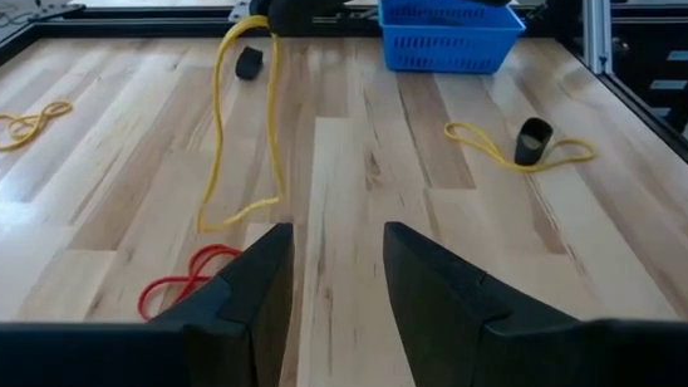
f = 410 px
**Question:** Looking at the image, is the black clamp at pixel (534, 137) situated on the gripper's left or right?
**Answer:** Right.

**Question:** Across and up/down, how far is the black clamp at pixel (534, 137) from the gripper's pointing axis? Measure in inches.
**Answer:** 7.5 inches to the right, then 1.5 inches down.

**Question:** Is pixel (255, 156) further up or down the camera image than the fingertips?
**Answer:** Up.

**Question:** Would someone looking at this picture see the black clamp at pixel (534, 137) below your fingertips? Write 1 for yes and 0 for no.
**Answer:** 0.

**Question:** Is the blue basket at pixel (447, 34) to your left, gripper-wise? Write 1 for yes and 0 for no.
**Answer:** 0

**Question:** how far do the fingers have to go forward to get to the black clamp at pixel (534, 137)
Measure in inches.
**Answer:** About 10.0 inches.

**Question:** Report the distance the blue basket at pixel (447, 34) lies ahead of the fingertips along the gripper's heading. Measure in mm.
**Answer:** About 361 millimeters.

